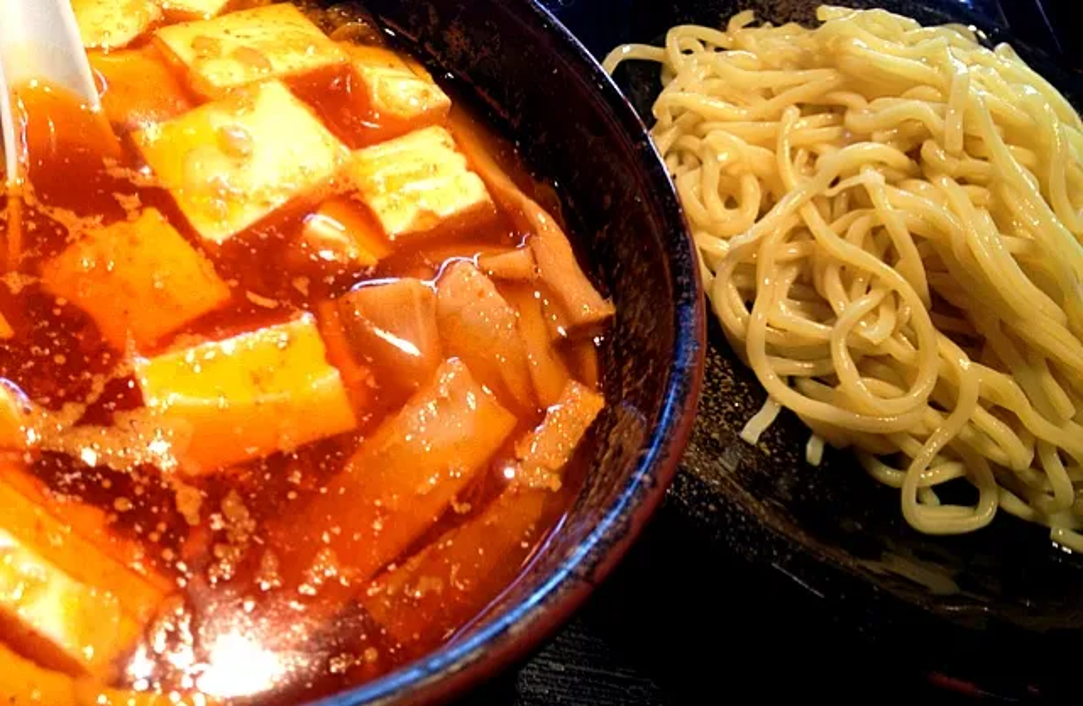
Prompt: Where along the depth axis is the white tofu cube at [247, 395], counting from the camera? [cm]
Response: 20.4 cm

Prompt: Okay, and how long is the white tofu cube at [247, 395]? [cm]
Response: 2.5 cm

